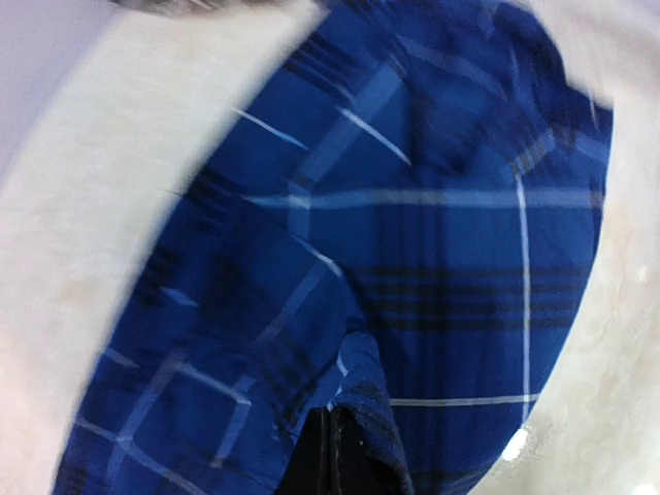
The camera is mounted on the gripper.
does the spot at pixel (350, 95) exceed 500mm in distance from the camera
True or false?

False

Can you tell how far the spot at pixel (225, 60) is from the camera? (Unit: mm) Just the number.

263

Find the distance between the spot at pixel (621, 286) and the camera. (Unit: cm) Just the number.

17.7

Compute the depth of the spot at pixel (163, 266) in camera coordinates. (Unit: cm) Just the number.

21.0

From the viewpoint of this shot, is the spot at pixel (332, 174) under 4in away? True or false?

False

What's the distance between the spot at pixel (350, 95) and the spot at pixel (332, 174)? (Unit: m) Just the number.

0.061

